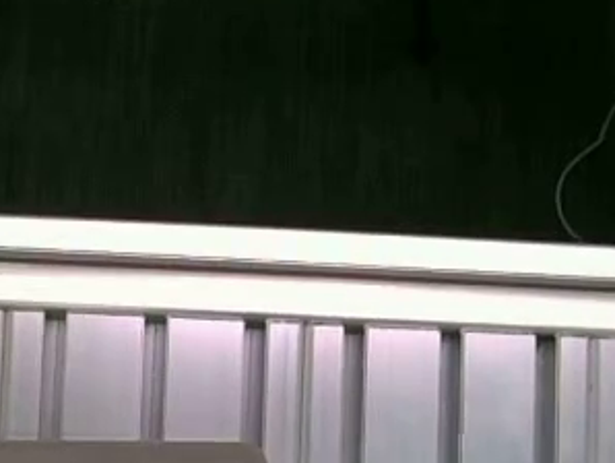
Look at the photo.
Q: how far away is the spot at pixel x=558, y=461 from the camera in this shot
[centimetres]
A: 33.9 cm
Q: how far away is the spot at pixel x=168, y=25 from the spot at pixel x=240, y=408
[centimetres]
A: 96.8 cm
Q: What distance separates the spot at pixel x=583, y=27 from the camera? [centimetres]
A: 132.8 cm
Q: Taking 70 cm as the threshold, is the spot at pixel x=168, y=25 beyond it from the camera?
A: yes
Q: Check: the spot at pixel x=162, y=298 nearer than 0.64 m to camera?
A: yes
